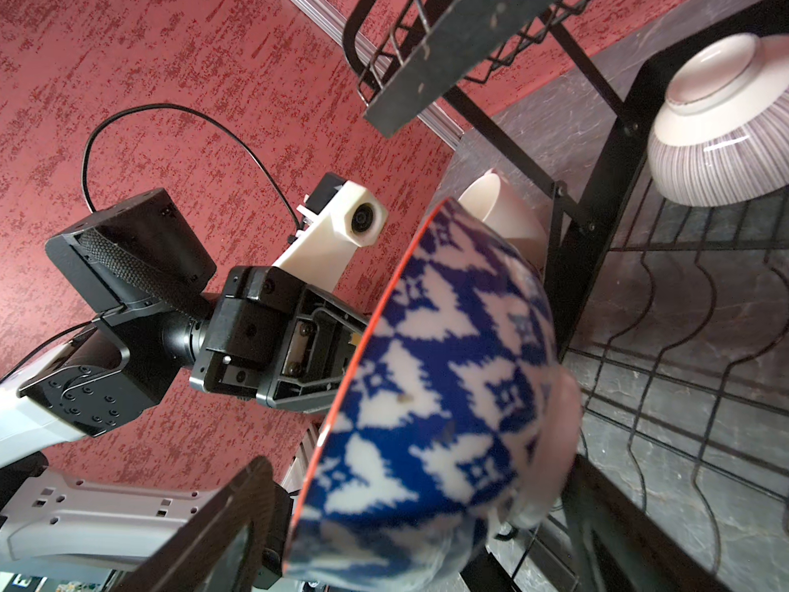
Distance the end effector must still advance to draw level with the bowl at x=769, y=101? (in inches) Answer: about 6.3 in
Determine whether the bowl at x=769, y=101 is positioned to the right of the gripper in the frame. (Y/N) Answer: Y
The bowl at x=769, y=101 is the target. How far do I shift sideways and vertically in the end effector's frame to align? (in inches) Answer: 8.4 in to the right and 3.5 in up
